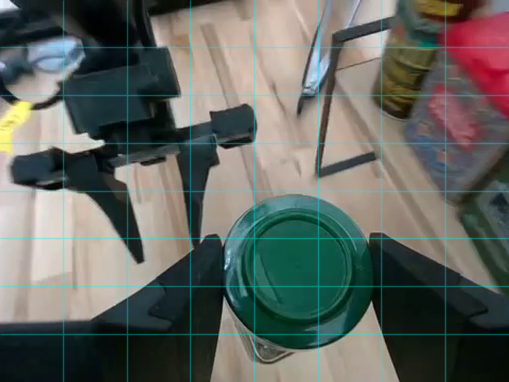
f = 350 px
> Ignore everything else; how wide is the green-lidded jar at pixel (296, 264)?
4.2 cm
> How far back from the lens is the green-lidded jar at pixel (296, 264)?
9.7 cm
